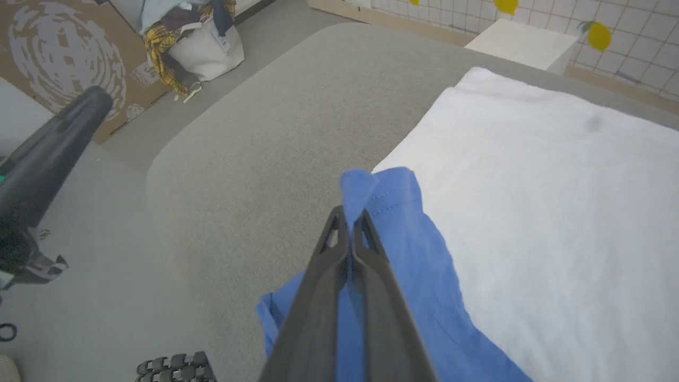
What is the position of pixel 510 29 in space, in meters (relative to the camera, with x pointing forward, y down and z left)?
(0.720, -0.457, -0.482)

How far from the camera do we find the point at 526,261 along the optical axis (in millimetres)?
197

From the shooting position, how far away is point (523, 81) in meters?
0.31

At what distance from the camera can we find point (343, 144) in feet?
1.05

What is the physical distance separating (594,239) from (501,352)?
0.374 feet

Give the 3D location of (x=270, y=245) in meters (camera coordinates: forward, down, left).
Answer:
(0.282, 0.059, 0.074)

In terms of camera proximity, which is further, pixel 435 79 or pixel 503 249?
pixel 435 79

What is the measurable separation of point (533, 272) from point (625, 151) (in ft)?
0.49

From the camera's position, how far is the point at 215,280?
286 mm

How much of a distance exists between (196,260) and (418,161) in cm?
28.0

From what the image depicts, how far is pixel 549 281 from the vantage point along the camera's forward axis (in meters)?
0.18

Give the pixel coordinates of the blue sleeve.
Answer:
[392,198]

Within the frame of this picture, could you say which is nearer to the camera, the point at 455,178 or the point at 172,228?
the point at 455,178

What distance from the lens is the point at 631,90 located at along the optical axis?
607mm

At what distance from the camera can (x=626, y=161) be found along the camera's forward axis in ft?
0.71

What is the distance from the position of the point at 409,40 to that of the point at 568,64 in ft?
1.88

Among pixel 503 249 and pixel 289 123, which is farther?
pixel 289 123

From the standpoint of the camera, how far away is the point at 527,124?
0.27 metres
